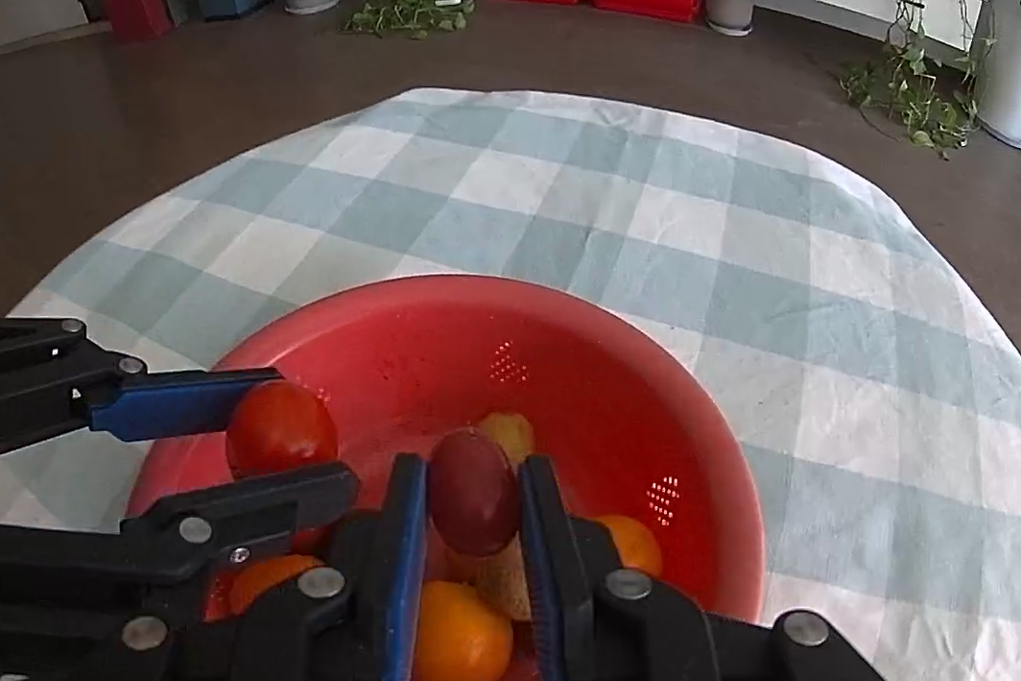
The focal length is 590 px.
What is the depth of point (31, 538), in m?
0.085
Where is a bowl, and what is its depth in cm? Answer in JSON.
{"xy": [659, 416], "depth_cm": 18.5}
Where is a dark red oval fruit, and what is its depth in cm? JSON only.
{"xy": [472, 492], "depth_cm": 11.3}
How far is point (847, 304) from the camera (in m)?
0.267
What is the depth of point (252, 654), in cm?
6.4
